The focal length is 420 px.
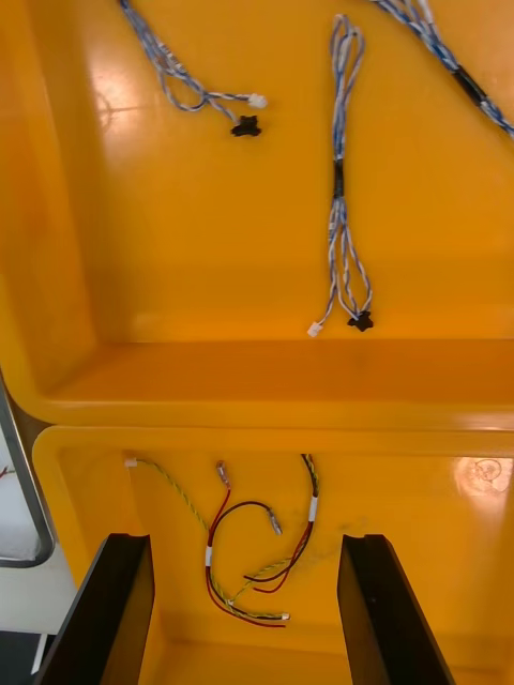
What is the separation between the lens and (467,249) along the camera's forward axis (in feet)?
0.740

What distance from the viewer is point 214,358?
25.0 centimetres

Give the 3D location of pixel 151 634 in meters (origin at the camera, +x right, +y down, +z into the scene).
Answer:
(-0.086, 0.261, 0.373)

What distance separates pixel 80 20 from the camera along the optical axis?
205 millimetres

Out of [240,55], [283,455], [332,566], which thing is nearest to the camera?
[240,55]

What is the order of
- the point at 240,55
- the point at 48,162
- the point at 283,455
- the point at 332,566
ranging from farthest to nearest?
the point at 332,566
the point at 283,455
the point at 48,162
the point at 240,55

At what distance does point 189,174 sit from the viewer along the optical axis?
0.228 meters

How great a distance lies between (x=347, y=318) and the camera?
24.8cm

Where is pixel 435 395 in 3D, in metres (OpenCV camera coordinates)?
(0.090, 0.026, 0.201)

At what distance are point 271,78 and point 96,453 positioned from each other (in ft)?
0.787

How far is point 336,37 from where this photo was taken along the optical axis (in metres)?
0.194

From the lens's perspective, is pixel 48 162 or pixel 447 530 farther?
pixel 447 530

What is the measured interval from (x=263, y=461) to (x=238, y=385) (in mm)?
99

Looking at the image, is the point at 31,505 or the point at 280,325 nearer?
the point at 280,325

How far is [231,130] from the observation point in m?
0.209

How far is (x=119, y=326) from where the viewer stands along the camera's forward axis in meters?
0.269

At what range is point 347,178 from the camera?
0.716 feet

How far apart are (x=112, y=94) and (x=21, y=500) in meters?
0.300

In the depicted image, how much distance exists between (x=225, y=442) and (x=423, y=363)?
11.4 cm

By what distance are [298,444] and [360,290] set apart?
0.094 m

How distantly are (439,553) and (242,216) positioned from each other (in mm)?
281

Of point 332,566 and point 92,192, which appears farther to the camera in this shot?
point 332,566

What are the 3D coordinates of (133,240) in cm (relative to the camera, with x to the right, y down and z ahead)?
(-6.7, -5.9, 24.6)
